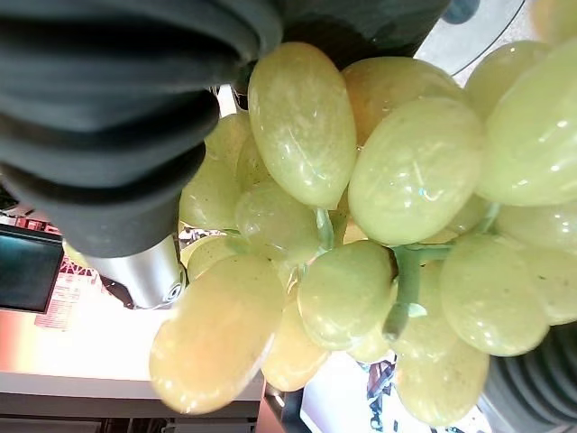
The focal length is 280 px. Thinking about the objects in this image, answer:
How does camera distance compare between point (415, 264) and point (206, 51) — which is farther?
point (415, 264)

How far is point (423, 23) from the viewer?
70mm

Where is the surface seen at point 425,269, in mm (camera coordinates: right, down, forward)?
(44, 11, 84)

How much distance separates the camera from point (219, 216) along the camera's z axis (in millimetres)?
96

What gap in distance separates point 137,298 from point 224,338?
0.093ft

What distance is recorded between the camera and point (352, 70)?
78 millimetres

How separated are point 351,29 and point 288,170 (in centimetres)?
3.6

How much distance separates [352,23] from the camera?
6.7cm

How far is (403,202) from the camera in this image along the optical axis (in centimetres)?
6.8

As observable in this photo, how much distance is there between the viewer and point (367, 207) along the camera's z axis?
7.5cm

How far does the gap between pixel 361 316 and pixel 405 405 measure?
33 mm

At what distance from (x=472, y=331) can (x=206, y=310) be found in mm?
70

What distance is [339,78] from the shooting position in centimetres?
6.8

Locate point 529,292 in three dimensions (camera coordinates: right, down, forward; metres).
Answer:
(0.066, 0.016, 0.074)

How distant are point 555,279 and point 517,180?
0.032m

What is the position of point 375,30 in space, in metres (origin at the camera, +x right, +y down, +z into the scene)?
(0.024, -0.049, 0.070)

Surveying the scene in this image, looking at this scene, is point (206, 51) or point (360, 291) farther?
point (360, 291)

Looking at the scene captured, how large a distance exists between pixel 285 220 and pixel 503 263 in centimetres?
6.0

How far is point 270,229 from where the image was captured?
0.088m

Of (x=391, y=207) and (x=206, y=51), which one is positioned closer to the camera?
(x=206, y=51)

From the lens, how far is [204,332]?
0.247ft
